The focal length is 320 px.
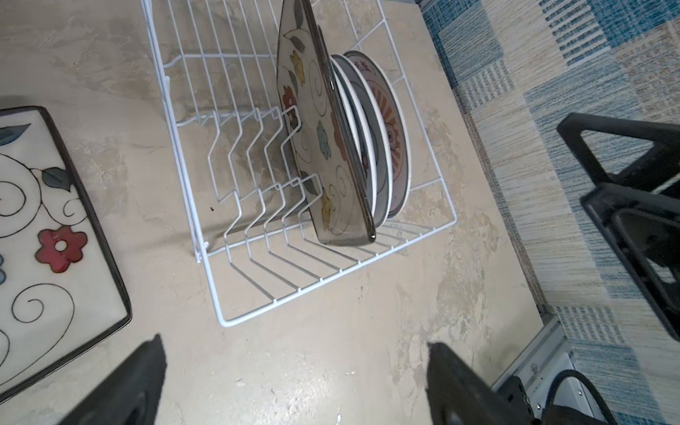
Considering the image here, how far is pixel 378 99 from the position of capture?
1.031 feet

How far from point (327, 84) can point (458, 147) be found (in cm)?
54.9

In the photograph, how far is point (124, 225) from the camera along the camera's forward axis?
0.310m

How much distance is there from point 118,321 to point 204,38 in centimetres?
34.1

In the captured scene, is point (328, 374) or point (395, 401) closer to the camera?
point (328, 374)

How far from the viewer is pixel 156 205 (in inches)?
13.06

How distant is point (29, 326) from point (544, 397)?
798 mm

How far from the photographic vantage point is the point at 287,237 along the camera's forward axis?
0.417 m

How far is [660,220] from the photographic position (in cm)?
18.0

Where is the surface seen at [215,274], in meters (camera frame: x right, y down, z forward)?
(-0.145, 0.065, 0.357)

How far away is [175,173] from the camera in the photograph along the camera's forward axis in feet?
1.143

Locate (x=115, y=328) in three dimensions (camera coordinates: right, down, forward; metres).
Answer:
(-0.201, 0.096, 0.269)

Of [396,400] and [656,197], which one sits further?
[396,400]

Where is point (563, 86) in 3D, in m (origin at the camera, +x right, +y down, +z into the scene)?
(0.416, -0.228, 0.652)

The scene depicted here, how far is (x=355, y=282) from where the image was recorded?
18.69 inches

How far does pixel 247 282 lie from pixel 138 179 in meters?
0.166

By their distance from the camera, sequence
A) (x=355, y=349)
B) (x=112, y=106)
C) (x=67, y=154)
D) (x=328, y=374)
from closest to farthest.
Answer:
(x=67, y=154) < (x=112, y=106) < (x=328, y=374) < (x=355, y=349)

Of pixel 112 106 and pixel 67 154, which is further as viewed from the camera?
pixel 112 106

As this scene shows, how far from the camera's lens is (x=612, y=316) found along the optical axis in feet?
2.326

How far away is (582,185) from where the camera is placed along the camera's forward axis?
0.678 meters

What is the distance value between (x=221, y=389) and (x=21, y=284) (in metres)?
0.208

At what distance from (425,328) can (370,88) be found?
372 mm

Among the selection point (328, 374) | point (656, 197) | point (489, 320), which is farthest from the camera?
point (489, 320)
